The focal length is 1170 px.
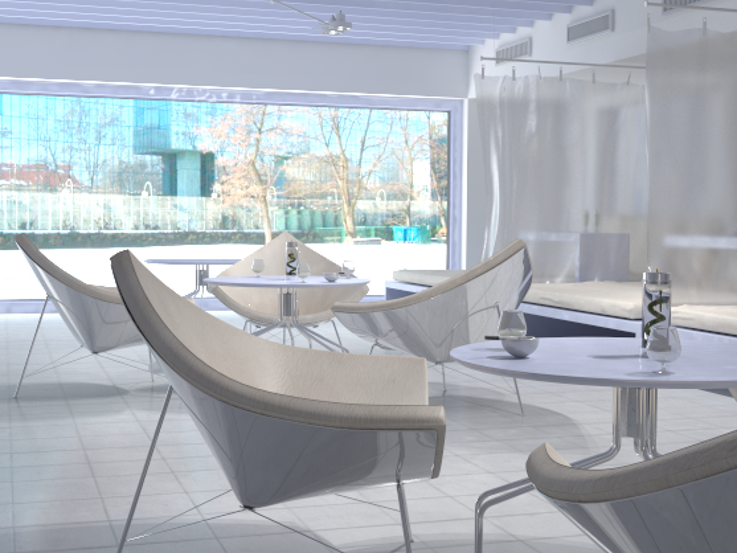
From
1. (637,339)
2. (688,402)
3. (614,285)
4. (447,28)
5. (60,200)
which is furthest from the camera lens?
(60,200)

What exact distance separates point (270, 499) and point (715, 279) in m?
4.35

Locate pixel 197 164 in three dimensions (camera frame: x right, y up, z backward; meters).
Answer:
(-1.77, 1.16, -12.20)

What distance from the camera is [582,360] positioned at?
250 centimetres

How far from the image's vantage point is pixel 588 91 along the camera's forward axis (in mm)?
8406

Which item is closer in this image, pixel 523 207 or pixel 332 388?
pixel 332 388

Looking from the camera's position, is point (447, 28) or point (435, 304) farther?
point (447, 28)

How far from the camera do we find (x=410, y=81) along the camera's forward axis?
1097 centimetres

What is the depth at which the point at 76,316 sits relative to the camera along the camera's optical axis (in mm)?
5321

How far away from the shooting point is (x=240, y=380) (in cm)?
291

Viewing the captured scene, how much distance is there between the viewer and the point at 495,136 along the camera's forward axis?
8.21 metres

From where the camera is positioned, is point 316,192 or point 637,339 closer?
point 637,339

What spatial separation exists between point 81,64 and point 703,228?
595 cm

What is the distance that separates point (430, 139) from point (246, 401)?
10.9 m

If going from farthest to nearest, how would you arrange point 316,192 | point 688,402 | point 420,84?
1. point 316,192
2. point 420,84
3. point 688,402

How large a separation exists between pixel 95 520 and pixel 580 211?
576cm

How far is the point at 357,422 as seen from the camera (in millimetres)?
2241

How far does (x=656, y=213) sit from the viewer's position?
6161mm

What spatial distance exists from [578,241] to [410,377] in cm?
558

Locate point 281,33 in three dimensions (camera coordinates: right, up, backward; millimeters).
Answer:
(-783, 2184, -10560)

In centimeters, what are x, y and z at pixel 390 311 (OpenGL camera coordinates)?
(10, -15, -495)

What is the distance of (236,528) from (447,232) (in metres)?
8.34

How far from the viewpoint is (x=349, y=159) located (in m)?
12.7
